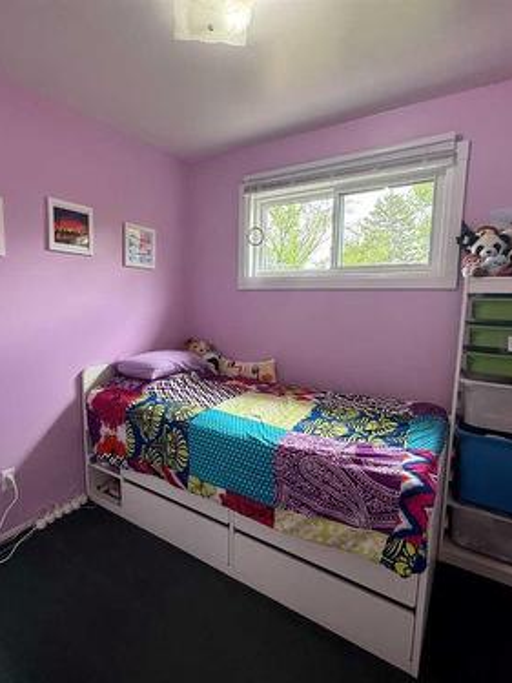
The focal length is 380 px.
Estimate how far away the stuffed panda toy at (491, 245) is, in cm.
168.3
